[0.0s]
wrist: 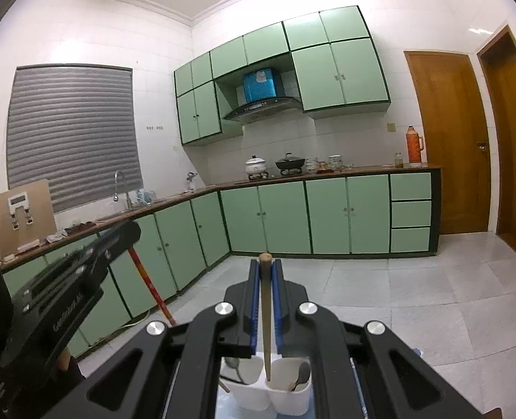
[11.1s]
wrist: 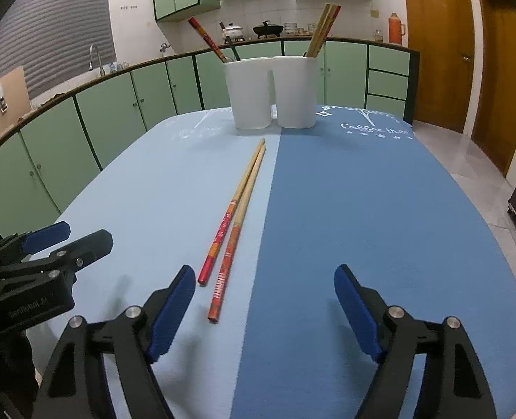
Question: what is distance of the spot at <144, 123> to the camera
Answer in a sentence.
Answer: From where the picture was taken, the spot at <144, 123> is about 1.47 m away.

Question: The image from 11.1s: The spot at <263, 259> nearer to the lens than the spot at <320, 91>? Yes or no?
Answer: yes

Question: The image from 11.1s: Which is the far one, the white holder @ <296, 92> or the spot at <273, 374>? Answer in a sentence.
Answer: Depth comparison of the white holder @ <296, 92> and the spot at <273, 374>: the farther is the white holder @ <296, 92>.

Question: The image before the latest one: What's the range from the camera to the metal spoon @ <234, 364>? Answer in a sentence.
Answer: Measured from the camera, the metal spoon @ <234, 364> is 0.32 m away.

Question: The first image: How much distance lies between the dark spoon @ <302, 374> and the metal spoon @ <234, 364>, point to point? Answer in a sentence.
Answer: The distance from the dark spoon @ <302, 374> to the metal spoon @ <234, 364> is 0.12 m.

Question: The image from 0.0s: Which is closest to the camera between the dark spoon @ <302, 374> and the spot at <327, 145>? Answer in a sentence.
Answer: Of the dark spoon @ <302, 374> and the spot at <327, 145>, the shallower in depth is the dark spoon @ <302, 374>.

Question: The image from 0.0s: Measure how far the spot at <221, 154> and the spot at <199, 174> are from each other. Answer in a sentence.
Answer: A string stretched from the spot at <221, 154> to the spot at <199, 174> would measure 0.39 m.

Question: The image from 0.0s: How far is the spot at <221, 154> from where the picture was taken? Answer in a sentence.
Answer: The range from the camera to the spot at <221, 154> is 2.81 m.

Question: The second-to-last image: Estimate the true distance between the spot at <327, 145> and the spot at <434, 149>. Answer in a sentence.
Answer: The direct distance between the spot at <327, 145> and the spot at <434, 149> works out to 1.18 m.

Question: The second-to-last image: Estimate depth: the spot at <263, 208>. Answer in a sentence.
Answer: Measured from the camera, the spot at <263, 208> is 2.11 m away.

